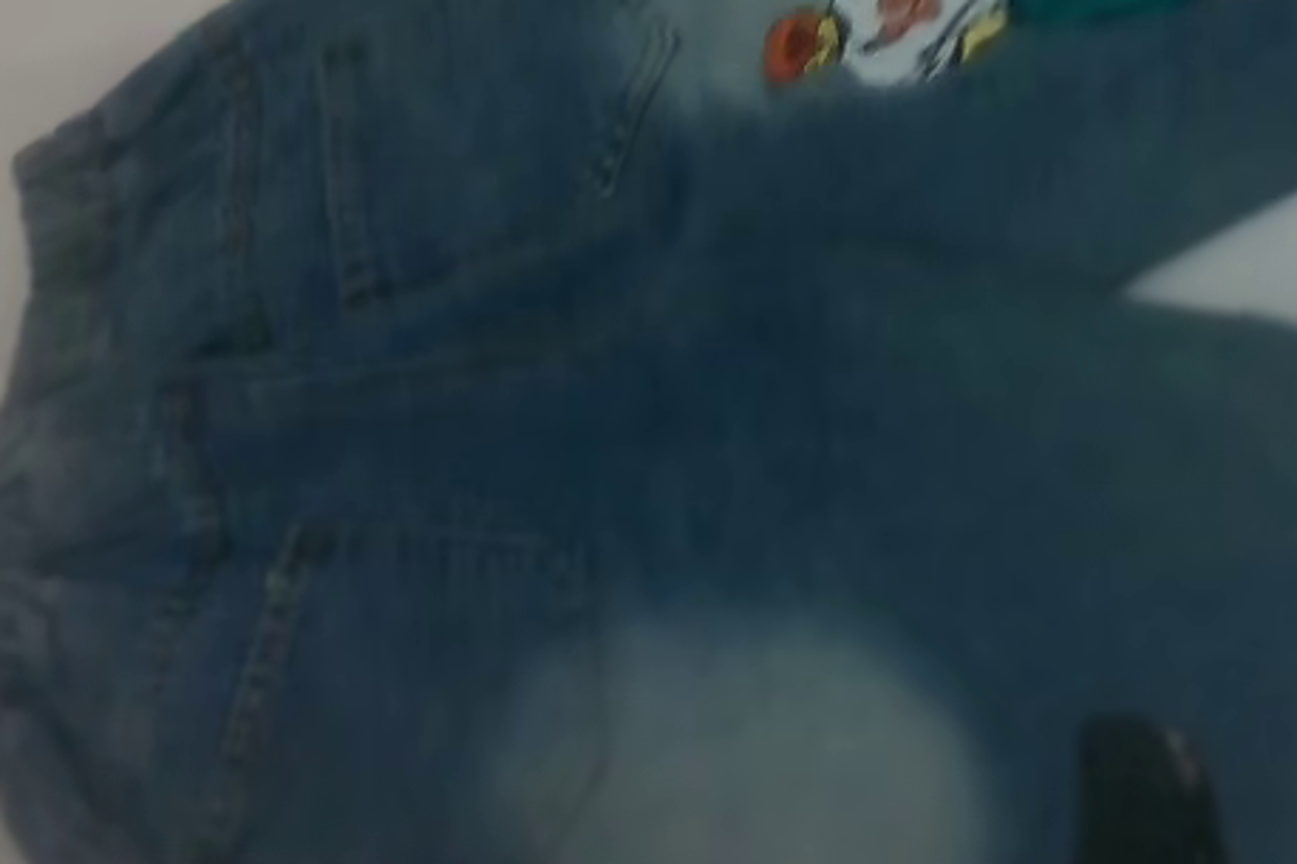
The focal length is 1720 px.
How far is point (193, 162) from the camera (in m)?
0.64
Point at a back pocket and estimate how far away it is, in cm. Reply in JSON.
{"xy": [485, 106], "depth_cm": 59.4}
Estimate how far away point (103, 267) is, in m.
0.64
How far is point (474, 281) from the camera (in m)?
0.56
